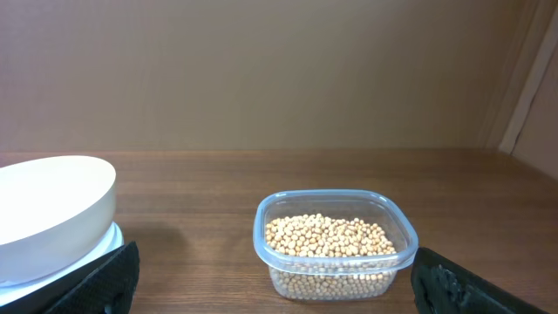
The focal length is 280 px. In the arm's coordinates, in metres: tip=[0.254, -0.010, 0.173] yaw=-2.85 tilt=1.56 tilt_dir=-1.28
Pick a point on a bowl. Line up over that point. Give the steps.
Bowl: at (57, 188)
Going straight down, the gripper lands: below the image
Offset right in the image ≈ -0.279 m
Offset up in the image ≈ 0.231 m
Image right, in the arm's axes = (cos(yaw), sin(yaw)) = (cos(-2.85), sin(-2.85)) = (-0.958, -0.287)
Image up, in the arm's axes = (-sin(yaw), cos(yaw)) = (0.287, -0.958)
Move = offset right · image right + offset up · image up = -0.279 · (-0.958, -0.287) + 0.231 · (0.287, -0.958) = (0.334, -0.141) m
New position = tip + move = (0.254, -0.010) + (0.334, -0.141) = (0.588, -0.151) m
Length of the move = √(0.334² + (-0.141)²) = 0.363 m
Lined up already (within 0.02 m)? 0.363 ≥ 0.02, so no
